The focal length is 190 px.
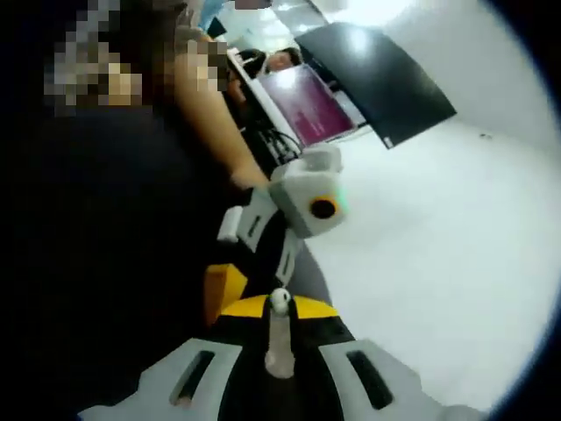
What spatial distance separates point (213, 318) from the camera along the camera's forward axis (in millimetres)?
105

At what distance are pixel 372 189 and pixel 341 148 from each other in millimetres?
950

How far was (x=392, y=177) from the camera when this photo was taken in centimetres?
97.2

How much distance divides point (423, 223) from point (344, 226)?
15.55 inches

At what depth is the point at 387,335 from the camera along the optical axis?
387mm

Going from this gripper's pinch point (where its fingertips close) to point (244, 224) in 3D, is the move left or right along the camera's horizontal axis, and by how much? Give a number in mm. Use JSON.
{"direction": "left", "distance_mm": 40}

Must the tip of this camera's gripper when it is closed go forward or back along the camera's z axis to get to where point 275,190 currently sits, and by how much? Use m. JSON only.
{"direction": "forward", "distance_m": 0.049}

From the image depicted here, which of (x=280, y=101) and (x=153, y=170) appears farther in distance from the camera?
(x=280, y=101)

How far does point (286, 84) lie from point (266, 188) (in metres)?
0.578

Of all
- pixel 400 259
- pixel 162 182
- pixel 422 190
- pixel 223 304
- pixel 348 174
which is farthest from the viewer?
pixel 348 174

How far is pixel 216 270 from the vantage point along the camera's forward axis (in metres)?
0.123

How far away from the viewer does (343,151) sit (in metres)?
1.700

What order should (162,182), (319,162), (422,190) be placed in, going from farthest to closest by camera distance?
(422,190) > (319,162) > (162,182)

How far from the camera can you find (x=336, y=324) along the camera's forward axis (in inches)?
2.91

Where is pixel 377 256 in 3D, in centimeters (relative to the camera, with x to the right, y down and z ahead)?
(37.9, 17.4, 64.3)

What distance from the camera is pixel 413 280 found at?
1.553ft

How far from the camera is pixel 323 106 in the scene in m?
0.563

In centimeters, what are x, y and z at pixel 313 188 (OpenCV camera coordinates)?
(2.9, -2.2, 16.4)

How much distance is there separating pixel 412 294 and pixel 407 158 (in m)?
0.980

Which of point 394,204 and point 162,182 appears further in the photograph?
point 394,204

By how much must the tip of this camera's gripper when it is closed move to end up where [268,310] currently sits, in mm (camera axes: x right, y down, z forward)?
(-19, 7, -23)

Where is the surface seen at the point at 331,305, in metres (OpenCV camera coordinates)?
(0.178, 0.324, 0.569)

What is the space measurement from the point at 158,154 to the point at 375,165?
1.347 m

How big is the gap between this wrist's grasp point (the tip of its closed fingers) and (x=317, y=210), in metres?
0.078

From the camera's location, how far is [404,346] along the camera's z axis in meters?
0.327

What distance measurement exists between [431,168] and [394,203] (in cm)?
38.8

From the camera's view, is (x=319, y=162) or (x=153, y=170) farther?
(x=319, y=162)
